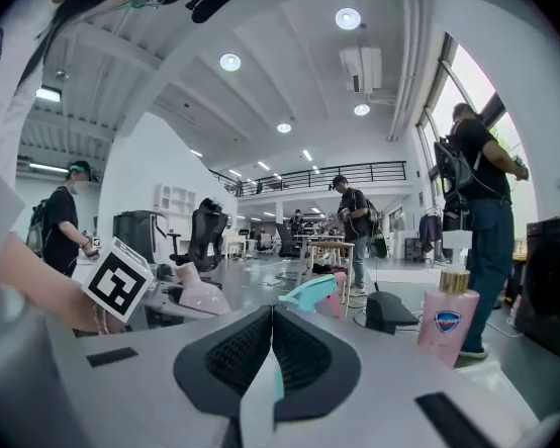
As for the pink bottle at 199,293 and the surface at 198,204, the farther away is the surface at 198,204.
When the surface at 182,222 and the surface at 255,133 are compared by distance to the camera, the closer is the surface at 182,222.
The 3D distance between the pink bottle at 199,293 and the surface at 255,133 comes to 8.22 m.
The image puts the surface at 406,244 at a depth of 4.32 m.
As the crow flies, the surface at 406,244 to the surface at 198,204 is 6.70 m.
